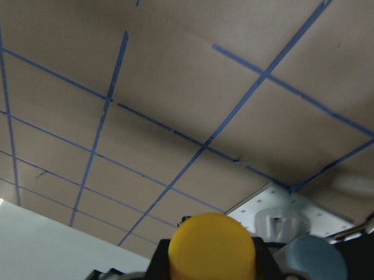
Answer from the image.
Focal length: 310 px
Prompt: How far back from the lens is pixel (197, 44), in cm?
Response: 51.0 cm

Prompt: Pixel (6, 2) nearer to the lens than the yellow cap at (211, 254)?
Response: no

Prompt: Compute the depth of pixel (45, 37) in camera coordinates. I need it in cm.
Response: 58.2 cm

Prompt: Taking pixel (46, 32) as the reference, how far behind it is pixel (293, 159) in depth, in cm?
Response: 9.6 cm

